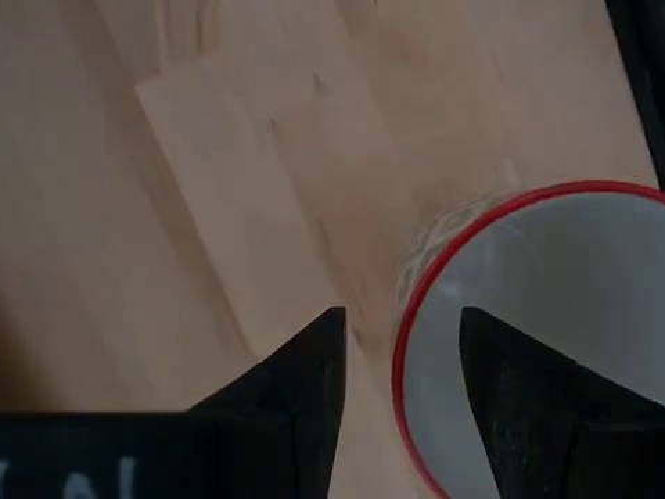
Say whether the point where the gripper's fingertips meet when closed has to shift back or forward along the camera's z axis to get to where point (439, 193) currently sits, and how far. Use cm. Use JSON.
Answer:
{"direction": "forward", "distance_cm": 8.5}

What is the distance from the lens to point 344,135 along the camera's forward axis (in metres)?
0.19

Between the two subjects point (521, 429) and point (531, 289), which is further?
point (531, 289)

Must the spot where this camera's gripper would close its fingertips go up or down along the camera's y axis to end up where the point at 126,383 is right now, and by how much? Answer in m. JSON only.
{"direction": "down", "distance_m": 0.042}

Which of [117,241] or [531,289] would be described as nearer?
[531,289]

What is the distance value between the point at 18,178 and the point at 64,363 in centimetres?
8.5

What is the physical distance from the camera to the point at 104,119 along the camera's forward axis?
0.20 meters

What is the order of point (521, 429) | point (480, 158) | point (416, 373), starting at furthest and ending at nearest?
point (480, 158), point (416, 373), point (521, 429)

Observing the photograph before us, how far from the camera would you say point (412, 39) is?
185 mm

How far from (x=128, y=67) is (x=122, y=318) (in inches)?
4.27

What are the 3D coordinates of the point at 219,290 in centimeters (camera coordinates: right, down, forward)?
(-5.0, 1.8, 20.5)

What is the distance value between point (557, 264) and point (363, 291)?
111 mm

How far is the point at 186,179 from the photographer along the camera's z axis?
0.653ft

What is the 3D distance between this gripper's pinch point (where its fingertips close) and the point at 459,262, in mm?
24

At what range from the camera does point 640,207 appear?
87 mm

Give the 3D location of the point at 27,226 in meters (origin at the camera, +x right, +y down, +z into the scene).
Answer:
(-0.133, -0.010, 0.206)

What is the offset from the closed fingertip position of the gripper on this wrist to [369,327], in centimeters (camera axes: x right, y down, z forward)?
(-0.2, 1.5, 9.5)

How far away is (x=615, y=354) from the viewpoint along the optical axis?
0.10 meters

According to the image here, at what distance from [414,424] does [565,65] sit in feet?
0.55

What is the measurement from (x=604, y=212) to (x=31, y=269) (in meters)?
0.23

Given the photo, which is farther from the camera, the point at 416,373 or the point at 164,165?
the point at 164,165

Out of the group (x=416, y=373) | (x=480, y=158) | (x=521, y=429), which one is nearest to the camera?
(x=521, y=429)

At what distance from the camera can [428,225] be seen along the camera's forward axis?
0.19 meters

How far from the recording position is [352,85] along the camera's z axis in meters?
0.19

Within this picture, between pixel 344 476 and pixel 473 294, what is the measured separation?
15.5 centimetres

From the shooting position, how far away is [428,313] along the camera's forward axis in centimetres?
9.5

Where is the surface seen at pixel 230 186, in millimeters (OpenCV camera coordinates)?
(-43, -27, 198)
